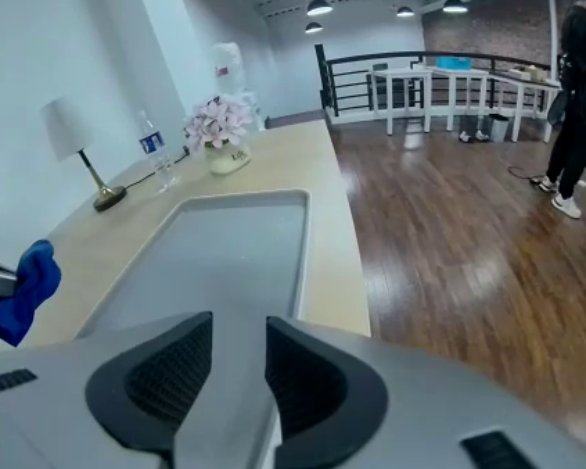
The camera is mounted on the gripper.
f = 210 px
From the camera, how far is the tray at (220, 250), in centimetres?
Depth: 29.0 cm.

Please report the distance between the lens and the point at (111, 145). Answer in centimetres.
I'd say 74.8 cm.

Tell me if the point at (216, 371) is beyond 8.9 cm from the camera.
Yes

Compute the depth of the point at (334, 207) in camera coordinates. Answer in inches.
Roughly 13.7 in from the viewpoint.

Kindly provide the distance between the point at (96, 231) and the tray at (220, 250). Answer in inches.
About 17.6 in.

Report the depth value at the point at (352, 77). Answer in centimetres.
Roughly 293.1 cm from the viewpoint.

